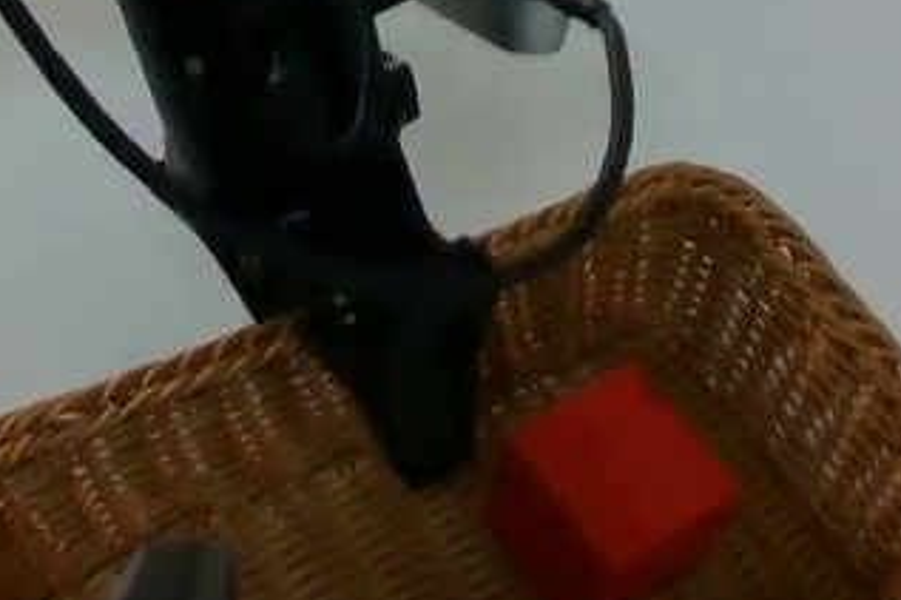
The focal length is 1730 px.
Considering only width, is the red block at (x=609, y=504) narrow enough to pass between fingers opened to 0.098 metres?
1. Yes 2. No
1
Should the red block at (x=609, y=504) be moved right or left so that it lands in the horizontal middle of the photo?
1. right 2. left
2
